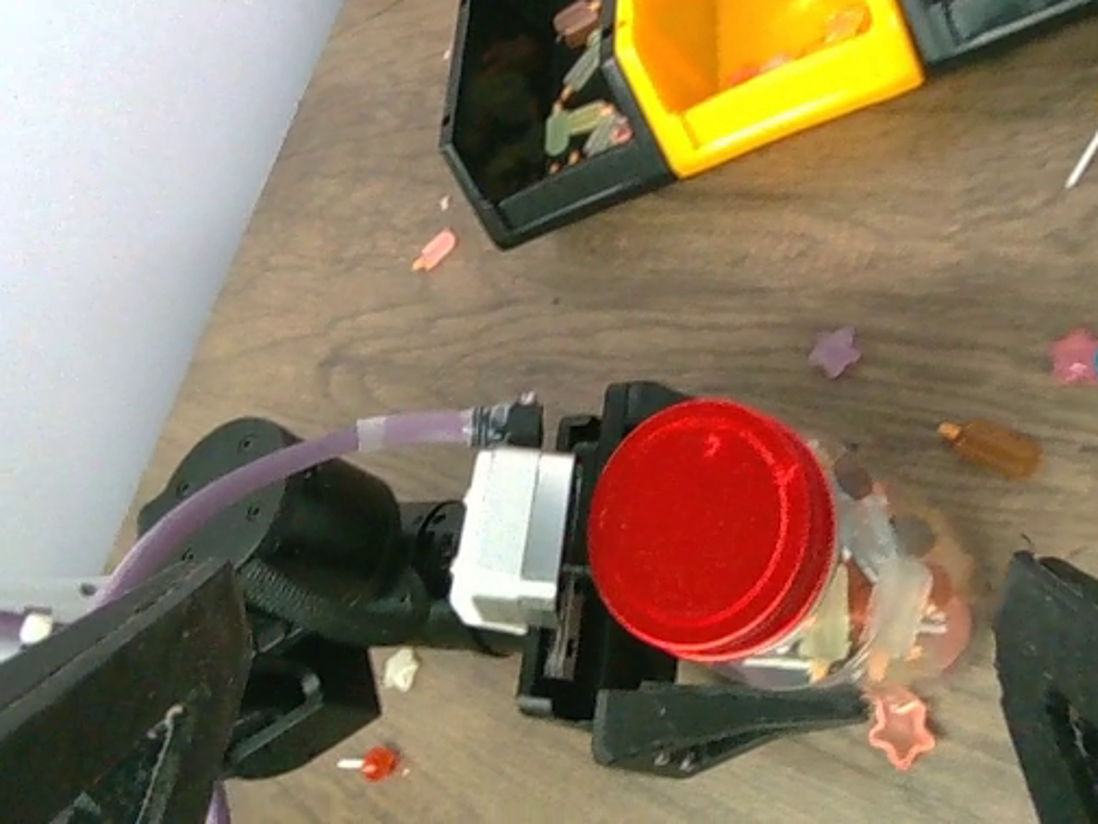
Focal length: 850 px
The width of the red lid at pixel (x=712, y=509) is 6.4 cm.
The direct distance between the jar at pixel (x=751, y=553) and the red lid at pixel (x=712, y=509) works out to 1.5 cm.
